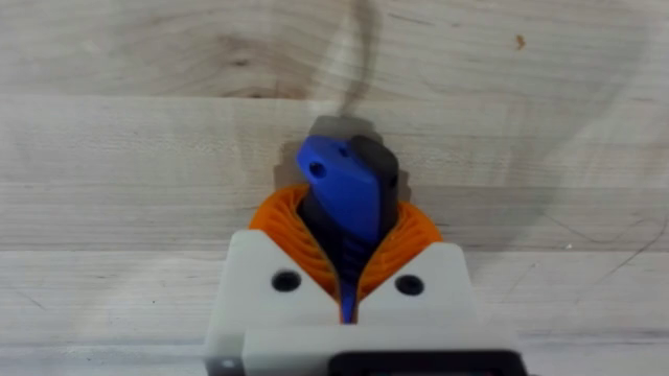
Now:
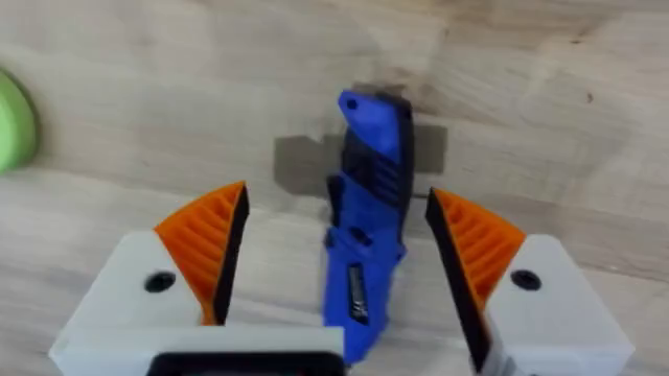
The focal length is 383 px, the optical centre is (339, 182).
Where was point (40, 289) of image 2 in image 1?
out of view
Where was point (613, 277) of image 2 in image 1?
[568, 255]
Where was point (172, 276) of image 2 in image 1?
on the gripper
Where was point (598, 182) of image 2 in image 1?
[540, 153]
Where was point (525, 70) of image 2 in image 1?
[420, 15]
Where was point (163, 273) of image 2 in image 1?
on the gripper
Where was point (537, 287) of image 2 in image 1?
on the gripper
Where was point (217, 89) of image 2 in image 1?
out of view
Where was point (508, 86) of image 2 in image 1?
[400, 42]
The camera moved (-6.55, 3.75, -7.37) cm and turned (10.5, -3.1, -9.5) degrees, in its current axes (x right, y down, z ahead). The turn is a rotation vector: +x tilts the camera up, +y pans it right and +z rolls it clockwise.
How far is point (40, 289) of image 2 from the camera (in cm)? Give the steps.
Same point in image 1: out of view, so can't triangulate
Estimated depth ≈ 34.9 cm
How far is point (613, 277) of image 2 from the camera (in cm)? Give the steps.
Same point in image 1: (568, 255)
Lens distortion: small
With the camera's turn undone = (568, 255) rotated by (-10.5, 3.1, 9.5) degrees = (590, 379)
Shift in y = 379 - 277 = 102 px
Pixels from centre = 379 - 182 = 197 px
Depth = (focal length * move down - pixels from centre * move ahead) / shift = (383 * 3.75 - 197 * (-7.37)) / 102 = (1436.25 - (-1451.89)) / 102 = 2888.14 / 102 = 28.3 cm
